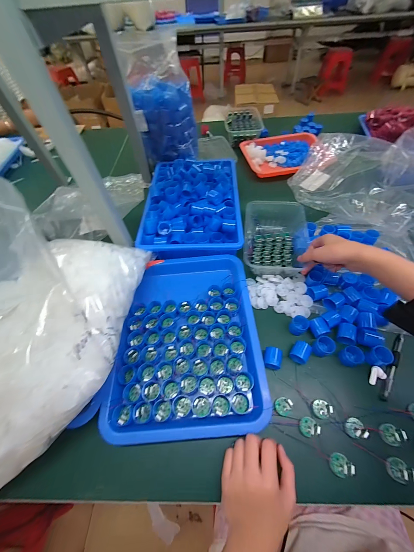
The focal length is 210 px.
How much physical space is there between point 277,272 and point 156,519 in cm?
79.3

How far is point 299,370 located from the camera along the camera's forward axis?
0.371 metres

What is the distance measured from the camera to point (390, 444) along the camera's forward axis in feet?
1.004

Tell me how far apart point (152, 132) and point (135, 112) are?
6.2 centimetres

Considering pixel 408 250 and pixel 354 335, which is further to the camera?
pixel 408 250

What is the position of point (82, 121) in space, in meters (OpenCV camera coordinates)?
(-1.134, -1.409, 1.926)

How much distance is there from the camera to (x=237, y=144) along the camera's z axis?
80.8cm

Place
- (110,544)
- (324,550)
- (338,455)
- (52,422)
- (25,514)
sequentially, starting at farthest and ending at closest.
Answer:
(110,544), (25,514), (324,550), (338,455), (52,422)

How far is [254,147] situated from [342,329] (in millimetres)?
678

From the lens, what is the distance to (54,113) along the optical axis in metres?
0.287

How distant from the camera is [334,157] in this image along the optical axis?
0.574 meters

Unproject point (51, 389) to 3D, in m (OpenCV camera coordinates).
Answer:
(-0.199, 0.145, 0.271)

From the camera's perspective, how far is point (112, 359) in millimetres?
301

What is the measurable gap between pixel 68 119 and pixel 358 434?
0.621m

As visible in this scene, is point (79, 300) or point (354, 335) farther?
point (354, 335)

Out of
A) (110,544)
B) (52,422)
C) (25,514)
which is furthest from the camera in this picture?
(110,544)

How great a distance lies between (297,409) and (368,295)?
0.257 metres

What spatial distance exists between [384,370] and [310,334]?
122 mm

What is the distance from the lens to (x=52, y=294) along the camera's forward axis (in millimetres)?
283

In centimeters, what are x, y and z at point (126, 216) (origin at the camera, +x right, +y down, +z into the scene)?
(-23.4, -17.2, 61.6)

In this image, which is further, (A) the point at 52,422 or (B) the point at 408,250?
(B) the point at 408,250

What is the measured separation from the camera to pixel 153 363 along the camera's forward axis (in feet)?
1.208

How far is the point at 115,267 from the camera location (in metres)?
0.372
